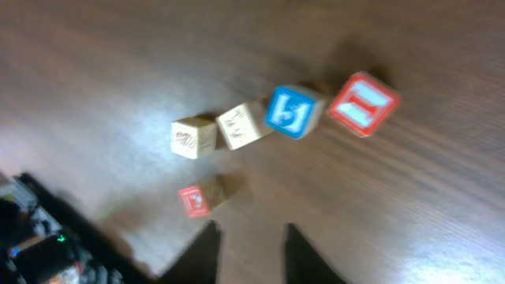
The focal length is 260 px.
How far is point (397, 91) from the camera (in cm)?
17.2
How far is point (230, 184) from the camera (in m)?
0.262
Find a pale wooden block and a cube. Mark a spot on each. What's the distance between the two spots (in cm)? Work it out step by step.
Pale wooden block: at (241, 121), depth: about 20.2 cm
Cube: at (193, 129), depth: about 22.9 cm
Difference in the image plane: about 4.4 cm
Depth difference = 22.9 - 20.2 = 2.7 cm
Total distance = sqrt(difference in the image plane^2 + depth difference^2) = sqrt(4.4^2 + 2.7^2) = 5.2 cm
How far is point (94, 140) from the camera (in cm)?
36.2
